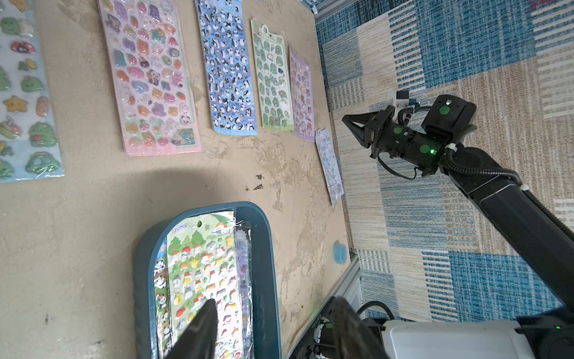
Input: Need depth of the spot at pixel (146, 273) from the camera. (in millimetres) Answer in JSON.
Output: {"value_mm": 191}
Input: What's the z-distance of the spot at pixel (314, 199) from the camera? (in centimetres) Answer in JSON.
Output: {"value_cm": 56.0}
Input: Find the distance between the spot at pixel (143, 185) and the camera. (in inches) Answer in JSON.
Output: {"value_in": 9.7}
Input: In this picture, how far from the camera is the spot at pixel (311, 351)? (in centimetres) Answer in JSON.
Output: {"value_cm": 46.9}
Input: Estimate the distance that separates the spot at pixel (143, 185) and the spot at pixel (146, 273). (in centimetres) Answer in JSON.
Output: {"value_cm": 9.6}
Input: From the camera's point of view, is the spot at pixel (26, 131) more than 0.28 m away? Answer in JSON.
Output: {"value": false}
